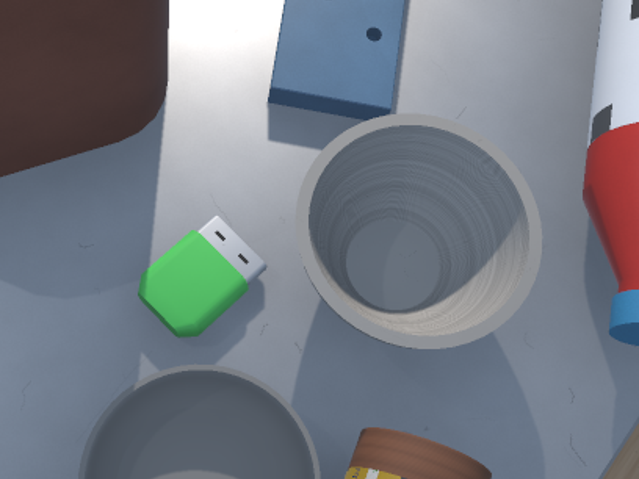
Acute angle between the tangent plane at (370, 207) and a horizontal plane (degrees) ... 57 degrees
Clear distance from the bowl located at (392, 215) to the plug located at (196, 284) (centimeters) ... 2.0 cm
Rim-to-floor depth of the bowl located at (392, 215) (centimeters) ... 4.3 cm
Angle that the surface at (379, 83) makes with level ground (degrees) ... 0 degrees
